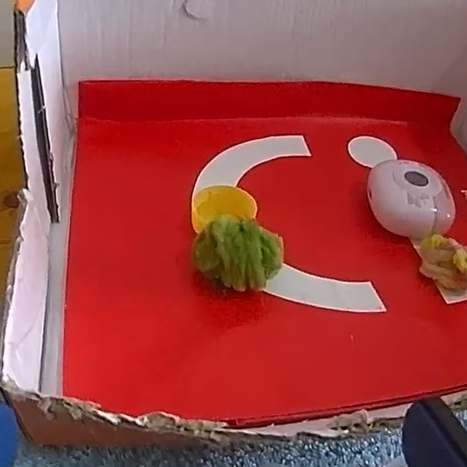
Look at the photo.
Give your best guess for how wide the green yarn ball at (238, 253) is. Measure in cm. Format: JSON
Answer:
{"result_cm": 3.4}
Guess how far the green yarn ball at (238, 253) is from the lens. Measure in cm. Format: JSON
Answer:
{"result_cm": 19.7}
